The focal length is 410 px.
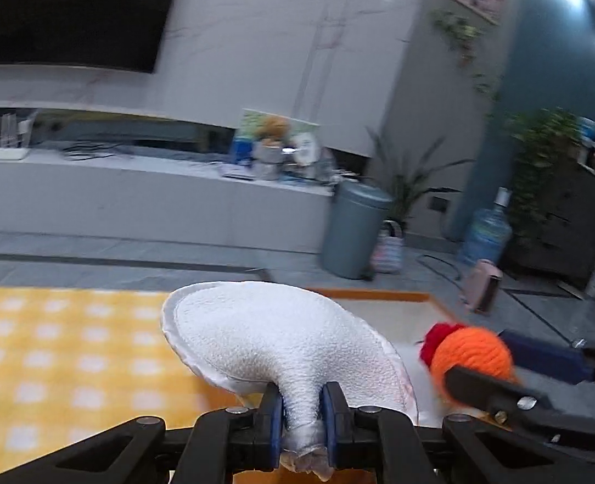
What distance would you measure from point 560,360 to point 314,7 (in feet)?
6.393

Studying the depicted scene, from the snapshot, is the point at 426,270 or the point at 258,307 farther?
the point at 426,270

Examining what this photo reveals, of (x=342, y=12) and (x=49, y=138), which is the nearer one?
(x=49, y=138)

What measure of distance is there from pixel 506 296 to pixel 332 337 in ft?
7.808

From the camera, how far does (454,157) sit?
7.704 feet

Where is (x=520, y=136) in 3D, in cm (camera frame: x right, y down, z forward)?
(142.4, -72.4, 231.9)

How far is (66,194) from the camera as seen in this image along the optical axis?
1462mm

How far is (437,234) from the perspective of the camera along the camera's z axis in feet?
8.385

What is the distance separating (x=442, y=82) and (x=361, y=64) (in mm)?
521

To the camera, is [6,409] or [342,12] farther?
[342,12]

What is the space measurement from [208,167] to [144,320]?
1.403 m

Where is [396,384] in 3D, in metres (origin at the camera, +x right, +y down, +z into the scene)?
(0.043, 0.062, 0.168)

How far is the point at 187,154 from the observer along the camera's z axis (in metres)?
1.850

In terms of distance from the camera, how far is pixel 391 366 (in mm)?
173

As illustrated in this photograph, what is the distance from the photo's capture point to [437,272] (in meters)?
2.217

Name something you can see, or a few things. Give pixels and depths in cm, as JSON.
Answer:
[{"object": "orange box", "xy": [377, 293], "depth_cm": 48.2}, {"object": "grey bin", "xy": [353, 229], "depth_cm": 175.8}]

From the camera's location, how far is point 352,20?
1.813 m

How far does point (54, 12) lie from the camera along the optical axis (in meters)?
1.259
